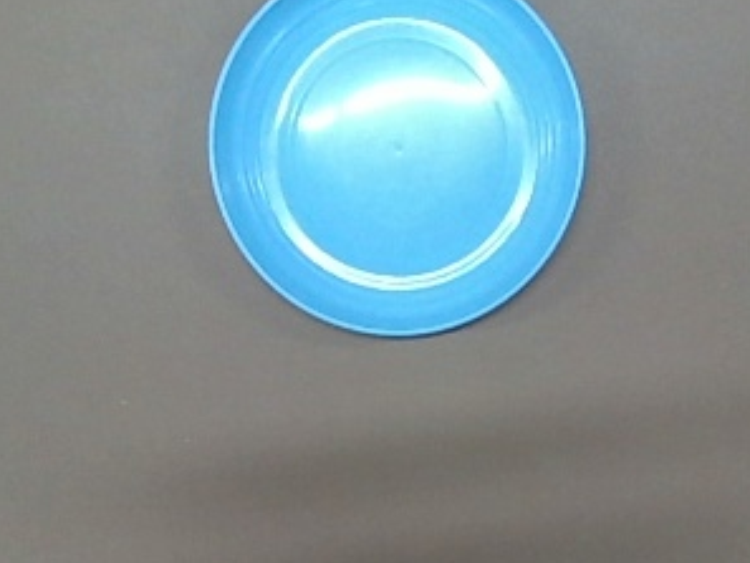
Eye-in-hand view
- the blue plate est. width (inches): 7.8
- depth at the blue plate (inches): 20.9
